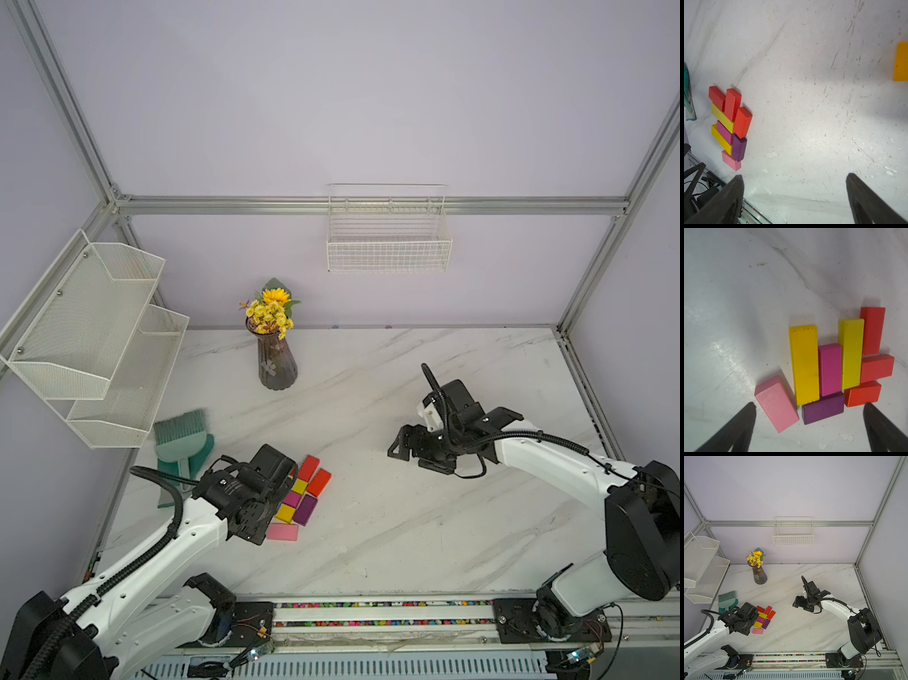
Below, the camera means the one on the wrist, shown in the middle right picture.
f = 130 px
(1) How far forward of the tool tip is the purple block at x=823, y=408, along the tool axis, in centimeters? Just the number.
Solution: 4.8
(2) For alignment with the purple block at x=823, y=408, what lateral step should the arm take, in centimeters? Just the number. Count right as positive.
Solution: 1.6
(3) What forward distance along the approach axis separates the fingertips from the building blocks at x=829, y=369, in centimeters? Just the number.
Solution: 6.1
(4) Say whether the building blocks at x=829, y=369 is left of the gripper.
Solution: No.
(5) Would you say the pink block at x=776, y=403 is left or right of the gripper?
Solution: left
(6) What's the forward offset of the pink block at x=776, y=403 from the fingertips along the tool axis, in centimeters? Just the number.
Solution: 3.4
